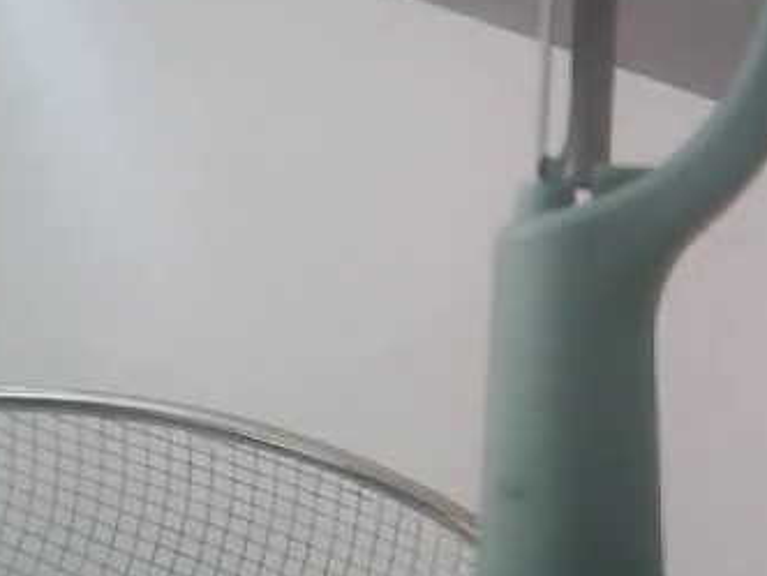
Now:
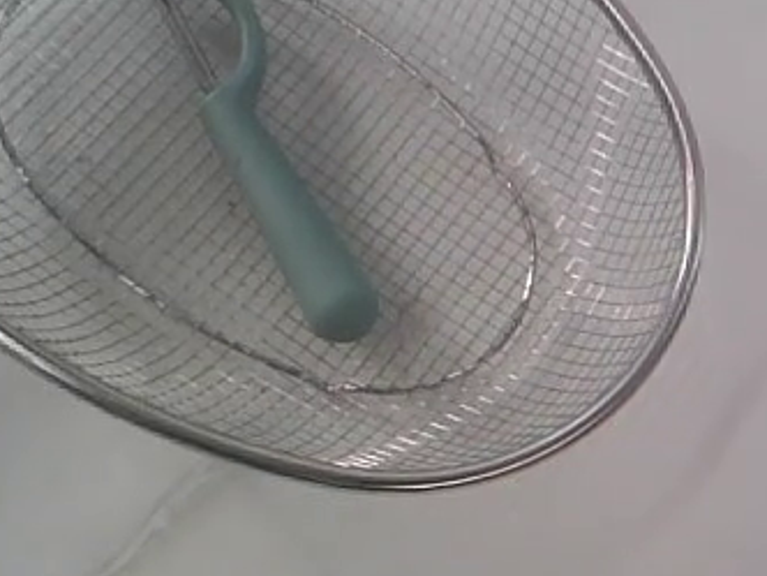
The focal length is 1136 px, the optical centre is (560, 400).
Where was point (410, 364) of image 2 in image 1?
out of view
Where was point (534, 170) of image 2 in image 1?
out of view
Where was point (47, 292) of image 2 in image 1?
out of view
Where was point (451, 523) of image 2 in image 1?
out of view
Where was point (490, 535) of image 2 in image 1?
out of view
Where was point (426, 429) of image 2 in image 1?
out of view
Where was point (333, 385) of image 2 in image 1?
out of view
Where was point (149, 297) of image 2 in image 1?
out of view
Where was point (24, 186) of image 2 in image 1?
out of view
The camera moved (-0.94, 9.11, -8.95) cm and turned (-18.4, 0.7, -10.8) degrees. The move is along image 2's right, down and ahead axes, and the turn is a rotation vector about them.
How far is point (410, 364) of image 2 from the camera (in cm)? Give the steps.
Match in image 1: out of view, so can't triangulate
Depth ≈ 40.2 cm
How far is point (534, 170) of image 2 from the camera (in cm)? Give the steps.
Match in image 1: out of view, so can't triangulate
Depth ≈ 42.6 cm
